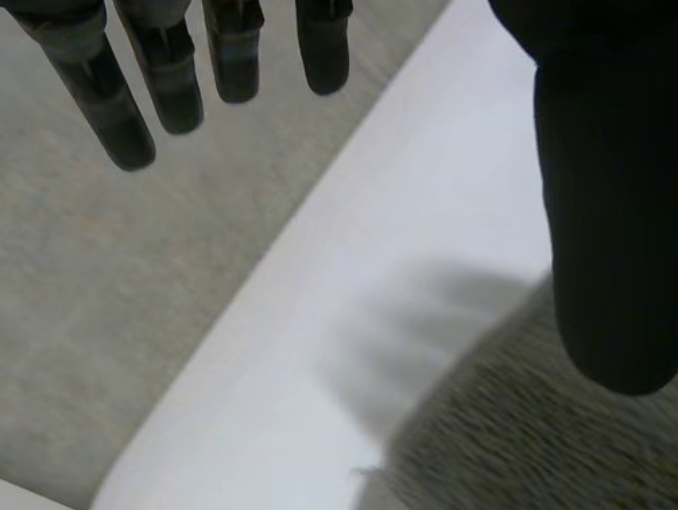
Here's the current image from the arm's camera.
Nearer to camera: pixel (x=54, y=157), or pixel (x=334, y=293)? Should be pixel (x=334, y=293).
What's the straight distance from pixel (x=198, y=278) over to pixel (x=306, y=128)? approx 0.196 m
the camera and pixel (x=291, y=33) less than 0.24 m apart? No
distance camera pixel (x=95, y=436) It's about 0.535 m away.
